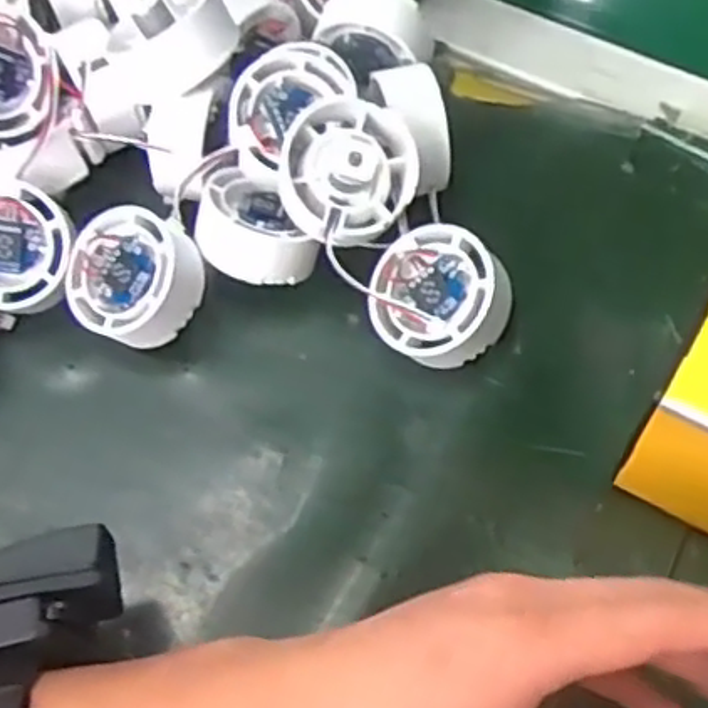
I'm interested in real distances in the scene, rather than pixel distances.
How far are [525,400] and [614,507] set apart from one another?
57 millimetres

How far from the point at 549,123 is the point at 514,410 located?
0.154 m

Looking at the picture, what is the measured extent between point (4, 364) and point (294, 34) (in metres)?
0.208

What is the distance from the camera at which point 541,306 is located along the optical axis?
0.419 metres

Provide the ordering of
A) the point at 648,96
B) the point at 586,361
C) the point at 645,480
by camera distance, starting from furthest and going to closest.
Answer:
the point at 648,96 > the point at 586,361 > the point at 645,480

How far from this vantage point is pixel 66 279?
0.418 metres

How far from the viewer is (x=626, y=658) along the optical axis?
0.254m

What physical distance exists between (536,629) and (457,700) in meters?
0.029

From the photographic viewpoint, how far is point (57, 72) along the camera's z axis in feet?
1.443

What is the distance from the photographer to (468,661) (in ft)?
0.818

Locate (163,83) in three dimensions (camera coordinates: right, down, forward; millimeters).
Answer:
(-80, -112, 421)

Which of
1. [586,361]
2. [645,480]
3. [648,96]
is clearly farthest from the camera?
[648,96]

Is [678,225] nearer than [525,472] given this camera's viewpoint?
No

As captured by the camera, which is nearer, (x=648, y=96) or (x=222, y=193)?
(x=222, y=193)

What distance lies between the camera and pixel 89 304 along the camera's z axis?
0.412m

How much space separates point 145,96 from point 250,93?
0.158 ft

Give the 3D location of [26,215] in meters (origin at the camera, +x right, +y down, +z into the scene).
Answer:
(-0.143, -0.058, 0.425)

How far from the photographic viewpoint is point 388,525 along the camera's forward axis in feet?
1.230

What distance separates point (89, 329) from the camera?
1.341ft

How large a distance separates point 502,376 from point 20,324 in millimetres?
216

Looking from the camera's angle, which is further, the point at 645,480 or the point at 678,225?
the point at 678,225

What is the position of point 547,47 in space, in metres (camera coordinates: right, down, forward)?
(0.100, -0.154, 0.513)

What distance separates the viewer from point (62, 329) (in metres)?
0.426
